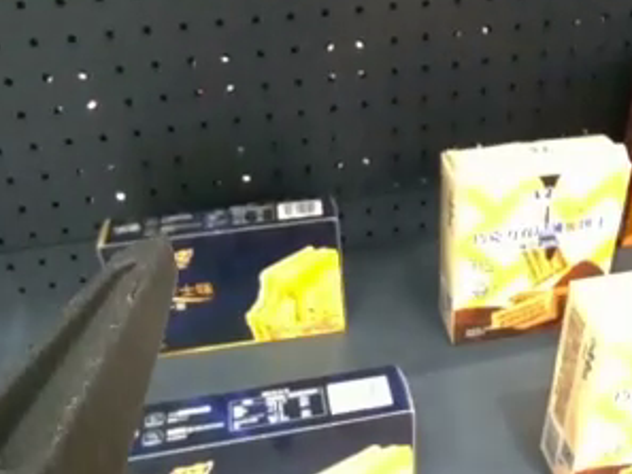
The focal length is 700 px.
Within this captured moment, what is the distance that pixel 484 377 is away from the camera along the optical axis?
0.517 meters

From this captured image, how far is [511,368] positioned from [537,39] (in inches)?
10.58

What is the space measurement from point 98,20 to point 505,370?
15.17 inches

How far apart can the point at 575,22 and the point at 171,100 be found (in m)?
0.327

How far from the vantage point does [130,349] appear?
102 mm

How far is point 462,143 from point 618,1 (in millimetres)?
170

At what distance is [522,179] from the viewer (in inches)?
18.91

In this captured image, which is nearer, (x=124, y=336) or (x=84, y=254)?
(x=124, y=336)

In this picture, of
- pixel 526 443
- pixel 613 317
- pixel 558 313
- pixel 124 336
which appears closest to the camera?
pixel 124 336

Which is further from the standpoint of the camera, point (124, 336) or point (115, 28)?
point (115, 28)

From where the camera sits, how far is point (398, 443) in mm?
361

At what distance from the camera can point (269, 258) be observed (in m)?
0.515

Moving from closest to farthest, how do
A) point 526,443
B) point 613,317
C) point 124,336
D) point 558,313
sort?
point 124,336, point 613,317, point 526,443, point 558,313

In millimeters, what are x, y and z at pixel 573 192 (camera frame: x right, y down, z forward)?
(188, -32, 497)

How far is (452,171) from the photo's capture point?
1.578ft

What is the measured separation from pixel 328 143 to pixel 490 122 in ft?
0.469

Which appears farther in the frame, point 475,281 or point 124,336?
point 475,281

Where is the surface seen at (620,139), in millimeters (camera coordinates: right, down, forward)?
(284, -92, 633)

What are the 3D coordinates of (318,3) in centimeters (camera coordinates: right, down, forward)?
(0.2, -16.8, 52.0)

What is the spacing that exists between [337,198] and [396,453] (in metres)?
0.293

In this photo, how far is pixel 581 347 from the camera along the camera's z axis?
35.9 centimetres

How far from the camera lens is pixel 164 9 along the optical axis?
1.661 feet

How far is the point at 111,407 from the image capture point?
3.75 inches
